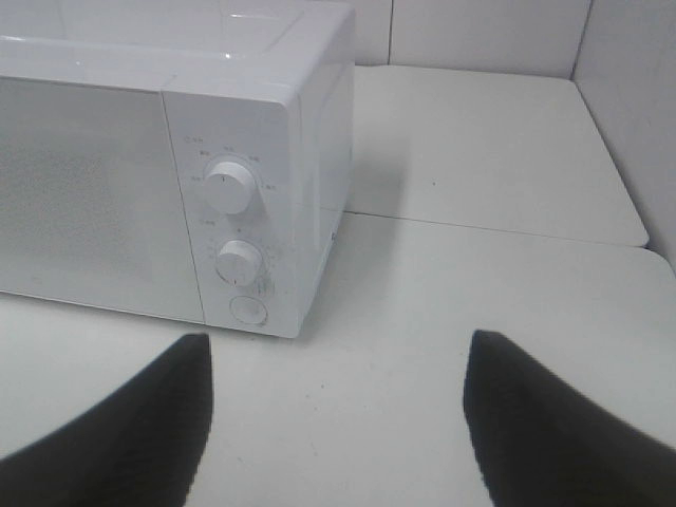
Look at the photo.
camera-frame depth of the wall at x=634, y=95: 31 in.
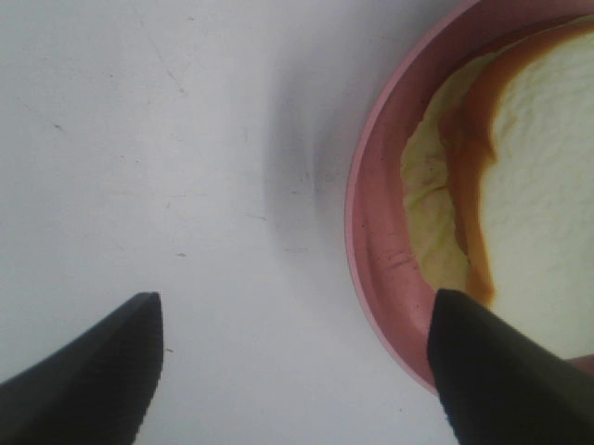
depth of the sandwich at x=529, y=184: 7 in.
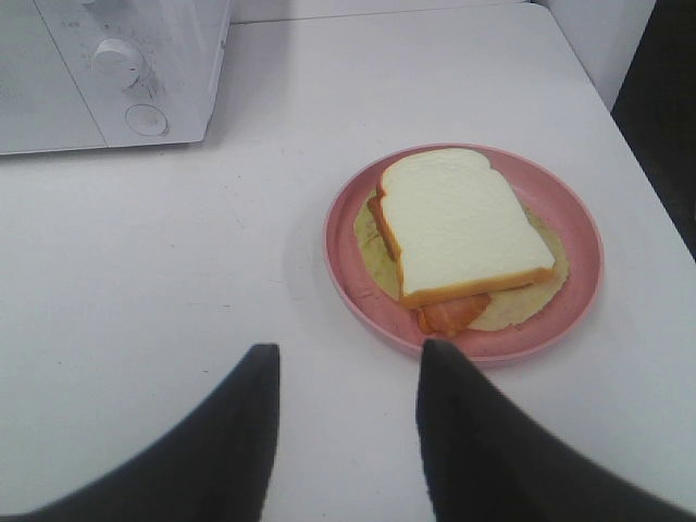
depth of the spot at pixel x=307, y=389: 15 in.
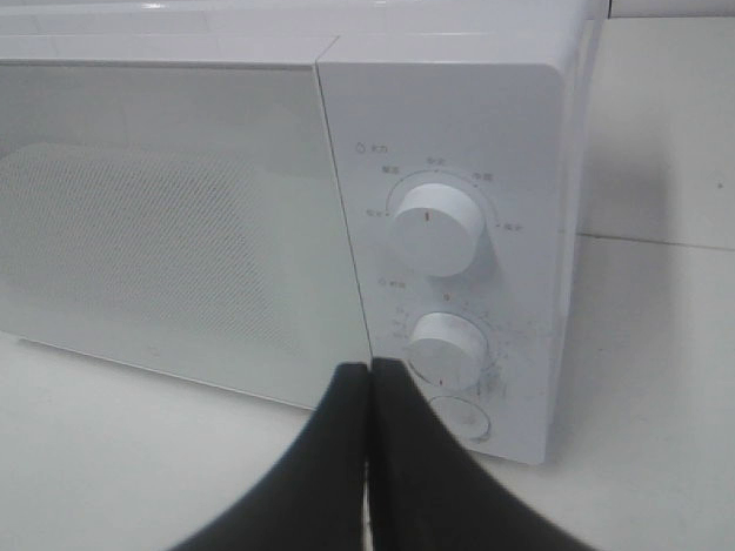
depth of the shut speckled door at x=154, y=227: 13 in.
